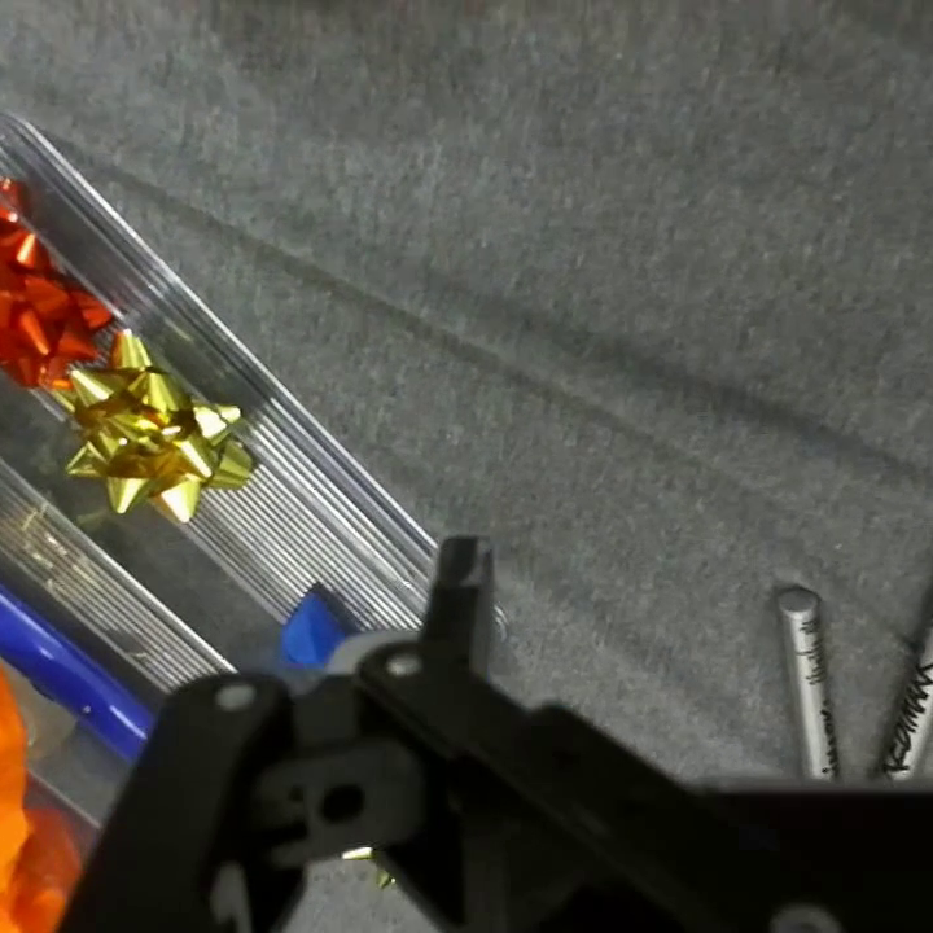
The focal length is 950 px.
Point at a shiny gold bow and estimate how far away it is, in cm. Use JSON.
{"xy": [156, 428], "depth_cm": 33.8}
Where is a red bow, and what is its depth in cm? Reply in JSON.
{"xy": [3, 287], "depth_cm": 31.6}
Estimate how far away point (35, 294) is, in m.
0.318
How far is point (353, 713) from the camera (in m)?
0.112
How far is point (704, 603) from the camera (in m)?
0.360
